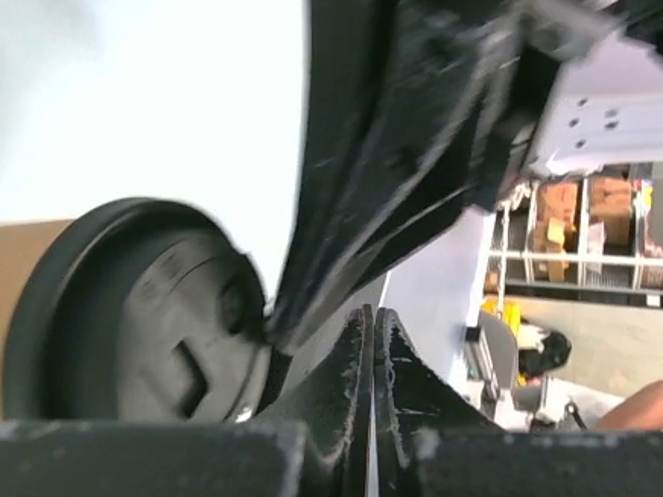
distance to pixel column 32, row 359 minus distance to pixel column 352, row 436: 68 millimetres
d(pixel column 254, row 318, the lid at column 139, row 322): 48 millimetres
